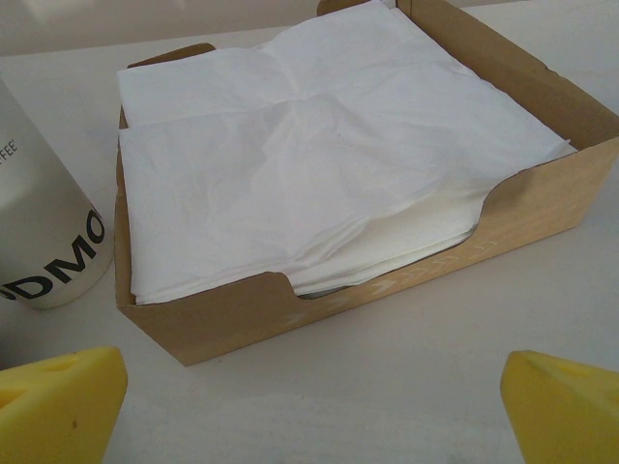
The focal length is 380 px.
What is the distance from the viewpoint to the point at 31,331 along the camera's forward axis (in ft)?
0.674

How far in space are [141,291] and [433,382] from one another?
4.75 inches

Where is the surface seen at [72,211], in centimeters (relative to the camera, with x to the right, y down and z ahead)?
(-12.6, -1.1, 20.1)

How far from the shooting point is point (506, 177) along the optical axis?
160mm

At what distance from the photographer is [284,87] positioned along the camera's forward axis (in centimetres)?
23.2

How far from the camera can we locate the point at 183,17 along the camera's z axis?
0.429 metres

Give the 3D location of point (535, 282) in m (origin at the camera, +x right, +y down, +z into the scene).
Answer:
(0.104, 0.023, 0.172)

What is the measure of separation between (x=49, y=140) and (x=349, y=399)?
0.339 metres

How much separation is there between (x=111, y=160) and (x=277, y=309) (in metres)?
0.217

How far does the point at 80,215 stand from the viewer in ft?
0.683

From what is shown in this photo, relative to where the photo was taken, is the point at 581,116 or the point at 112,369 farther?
the point at 581,116

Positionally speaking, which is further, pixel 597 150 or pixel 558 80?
pixel 558 80

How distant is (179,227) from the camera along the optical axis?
16.5 centimetres

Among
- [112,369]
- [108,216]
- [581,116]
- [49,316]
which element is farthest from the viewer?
[108,216]

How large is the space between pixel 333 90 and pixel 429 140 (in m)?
0.070

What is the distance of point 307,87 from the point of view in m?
0.228

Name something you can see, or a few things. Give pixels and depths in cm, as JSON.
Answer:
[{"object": "napkin box", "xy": [543, 203], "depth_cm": 16.1}]

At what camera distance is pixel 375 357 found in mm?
164
